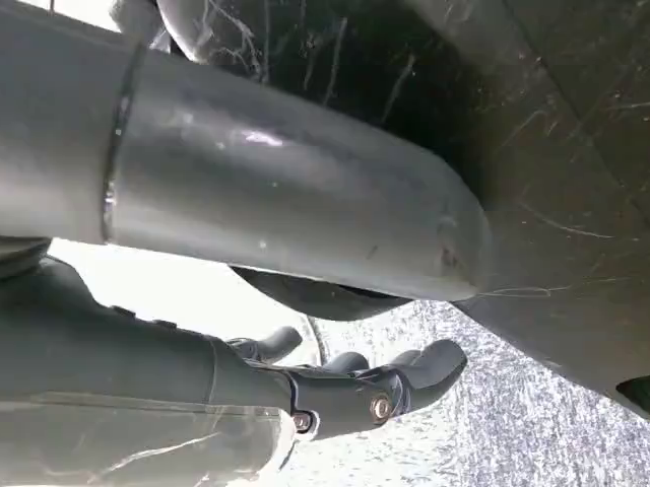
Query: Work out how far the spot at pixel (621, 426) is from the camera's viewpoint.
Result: ~63.5 centimetres.
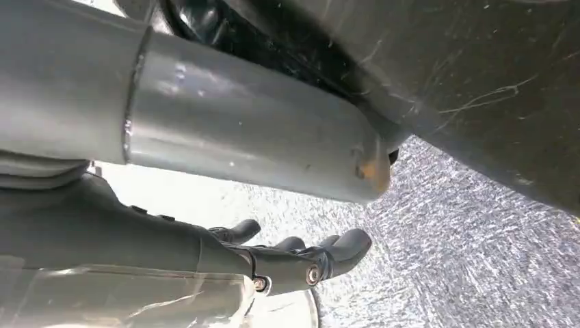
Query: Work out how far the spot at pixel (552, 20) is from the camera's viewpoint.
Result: ~7.3 centimetres.
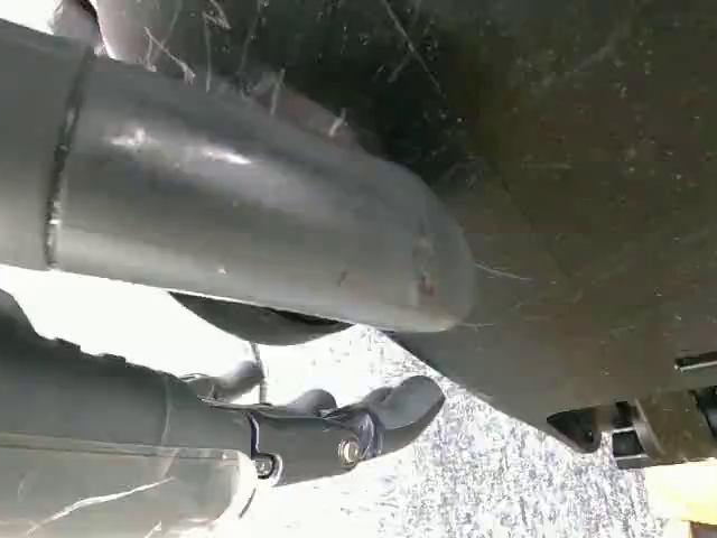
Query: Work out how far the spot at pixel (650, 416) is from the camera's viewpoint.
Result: ~17.8 centimetres.
